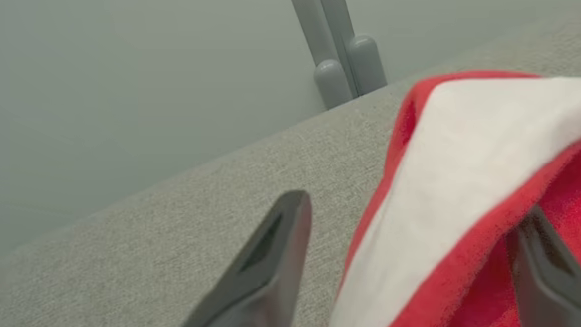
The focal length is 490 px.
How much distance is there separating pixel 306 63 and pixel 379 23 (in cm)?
10.9

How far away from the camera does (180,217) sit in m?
0.27

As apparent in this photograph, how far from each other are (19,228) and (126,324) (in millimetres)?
450

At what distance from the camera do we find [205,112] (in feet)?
1.98

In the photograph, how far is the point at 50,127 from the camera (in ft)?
1.84

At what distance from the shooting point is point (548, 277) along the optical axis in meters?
0.07

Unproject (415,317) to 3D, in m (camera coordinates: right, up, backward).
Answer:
(0.019, -0.024, -0.073)

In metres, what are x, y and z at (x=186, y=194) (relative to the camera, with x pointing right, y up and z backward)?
(-0.057, -0.018, -0.290)

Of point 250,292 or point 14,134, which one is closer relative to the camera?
point 250,292

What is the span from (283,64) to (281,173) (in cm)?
35.1

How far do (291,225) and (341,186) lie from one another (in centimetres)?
15.4

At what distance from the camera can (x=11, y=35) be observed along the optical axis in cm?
50.6

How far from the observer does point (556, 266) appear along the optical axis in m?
0.07

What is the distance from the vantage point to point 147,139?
601 millimetres

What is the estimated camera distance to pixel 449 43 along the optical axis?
66.5cm

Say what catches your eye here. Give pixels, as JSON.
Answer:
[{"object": "white band", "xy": [453, 171]}]
